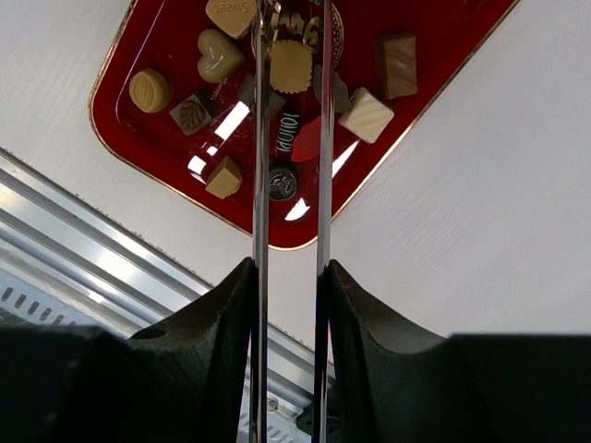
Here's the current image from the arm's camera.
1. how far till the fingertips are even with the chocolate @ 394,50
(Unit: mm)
approximately 123 millimetres
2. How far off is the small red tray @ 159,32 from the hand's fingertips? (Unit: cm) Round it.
approximately 16 centimetres
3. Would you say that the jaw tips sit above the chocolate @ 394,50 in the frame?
no
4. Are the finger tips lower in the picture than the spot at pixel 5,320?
no
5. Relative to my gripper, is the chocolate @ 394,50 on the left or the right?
right
